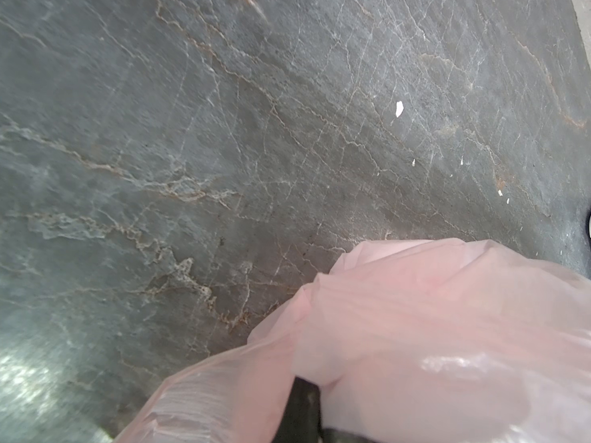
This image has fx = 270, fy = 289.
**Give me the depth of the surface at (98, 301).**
0.106 metres

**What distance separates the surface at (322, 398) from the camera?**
0.079 metres

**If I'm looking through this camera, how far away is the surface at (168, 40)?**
0.113 metres

